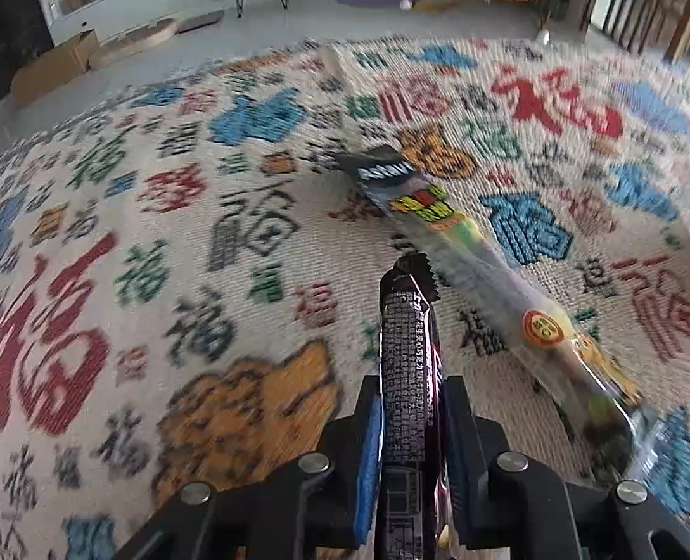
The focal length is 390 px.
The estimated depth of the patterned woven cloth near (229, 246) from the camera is 7.6 inches.
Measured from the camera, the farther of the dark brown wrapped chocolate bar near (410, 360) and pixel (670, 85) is pixel (670, 85).
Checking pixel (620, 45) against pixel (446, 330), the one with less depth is pixel (446, 330).
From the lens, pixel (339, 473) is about 3.0 inches away.
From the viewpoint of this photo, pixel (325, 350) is 6.2 inches away.
